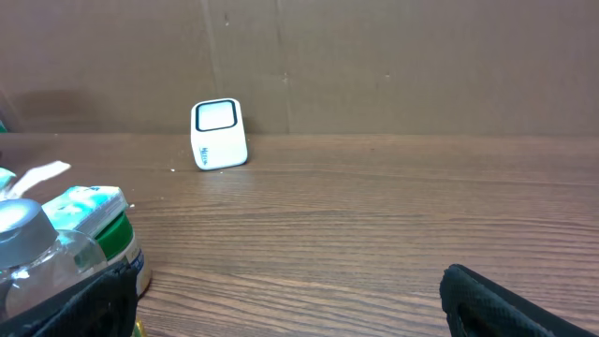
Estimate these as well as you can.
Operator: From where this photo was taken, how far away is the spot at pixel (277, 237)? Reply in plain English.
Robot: In camera coordinates, the spot at pixel (277, 237) has a depth of 36.4 cm.
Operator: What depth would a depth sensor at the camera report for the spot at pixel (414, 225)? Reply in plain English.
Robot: The spot at pixel (414, 225) is at a depth of 36.3 cm.
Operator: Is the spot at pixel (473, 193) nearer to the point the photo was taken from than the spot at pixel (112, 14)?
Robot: Yes.
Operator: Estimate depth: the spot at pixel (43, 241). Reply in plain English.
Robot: From where the picture was taken, the spot at pixel (43, 241) is about 16.6 cm away.
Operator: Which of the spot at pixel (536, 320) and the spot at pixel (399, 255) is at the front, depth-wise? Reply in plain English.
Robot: Checking the spot at pixel (536, 320) against the spot at pixel (399, 255), the one with less depth is the spot at pixel (536, 320).
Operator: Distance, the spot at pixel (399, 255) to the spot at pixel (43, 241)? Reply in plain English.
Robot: The spot at pixel (43, 241) lies at a distance from the spot at pixel (399, 255) of about 29.9 cm.
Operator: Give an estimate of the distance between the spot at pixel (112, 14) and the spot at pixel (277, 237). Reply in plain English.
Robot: The real-world distance between the spot at pixel (112, 14) and the spot at pixel (277, 237) is approximately 57.7 cm.
